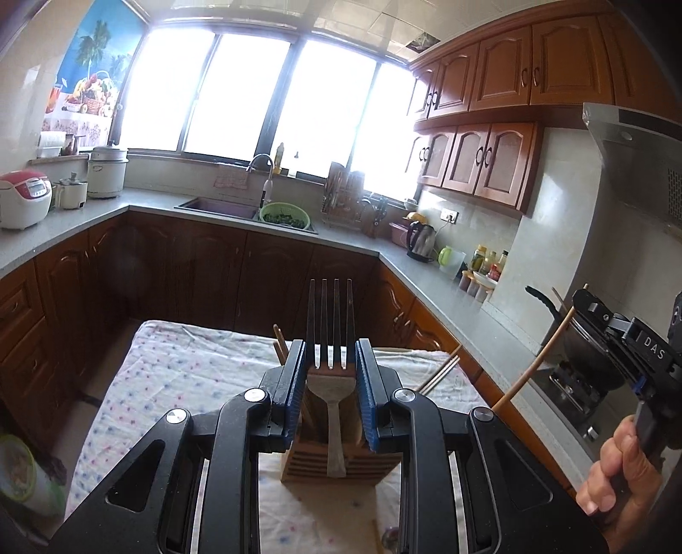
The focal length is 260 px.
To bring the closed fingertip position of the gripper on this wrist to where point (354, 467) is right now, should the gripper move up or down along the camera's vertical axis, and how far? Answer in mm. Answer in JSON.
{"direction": "down", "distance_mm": 195}

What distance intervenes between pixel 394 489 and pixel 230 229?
1246 millimetres

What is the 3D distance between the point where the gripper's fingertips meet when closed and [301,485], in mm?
282

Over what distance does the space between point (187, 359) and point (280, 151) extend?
5.131 ft

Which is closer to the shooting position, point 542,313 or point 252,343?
point 252,343

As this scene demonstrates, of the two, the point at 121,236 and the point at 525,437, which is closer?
the point at 525,437

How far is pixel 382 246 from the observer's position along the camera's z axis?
157.2 centimetres

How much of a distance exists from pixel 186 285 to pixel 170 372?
1.061 meters

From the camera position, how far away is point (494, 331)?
0.807 metres

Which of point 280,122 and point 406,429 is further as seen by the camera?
point 280,122

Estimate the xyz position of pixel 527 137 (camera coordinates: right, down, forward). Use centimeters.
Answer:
(84.5, -60.3, 75.0)

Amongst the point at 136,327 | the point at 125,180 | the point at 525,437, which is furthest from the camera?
the point at 125,180

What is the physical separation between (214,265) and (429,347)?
1094 mm

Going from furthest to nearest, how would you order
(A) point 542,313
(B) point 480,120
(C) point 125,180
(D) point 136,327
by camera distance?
(C) point 125,180 > (D) point 136,327 > (B) point 480,120 > (A) point 542,313

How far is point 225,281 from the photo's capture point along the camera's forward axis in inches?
52.70

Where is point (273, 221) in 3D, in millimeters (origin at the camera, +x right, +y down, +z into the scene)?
(-323, -344, 1509)

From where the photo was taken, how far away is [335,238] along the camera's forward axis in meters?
1.441

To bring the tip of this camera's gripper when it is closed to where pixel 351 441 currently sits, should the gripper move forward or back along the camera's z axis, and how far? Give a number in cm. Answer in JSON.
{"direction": "forward", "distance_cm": 11.6}

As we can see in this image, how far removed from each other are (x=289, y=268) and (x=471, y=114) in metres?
1.273

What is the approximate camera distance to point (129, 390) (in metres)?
0.307

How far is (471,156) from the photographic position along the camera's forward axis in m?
1.131

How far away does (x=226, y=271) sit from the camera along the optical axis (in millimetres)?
1318

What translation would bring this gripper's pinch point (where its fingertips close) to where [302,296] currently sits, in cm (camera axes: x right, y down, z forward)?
(-14.0, 6.0, 132.4)

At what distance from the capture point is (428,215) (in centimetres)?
194.1

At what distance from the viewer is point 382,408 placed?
0.074 m

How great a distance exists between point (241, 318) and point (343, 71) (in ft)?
6.476

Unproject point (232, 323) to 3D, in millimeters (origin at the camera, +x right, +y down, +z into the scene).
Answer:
(-557, 254, 1451)
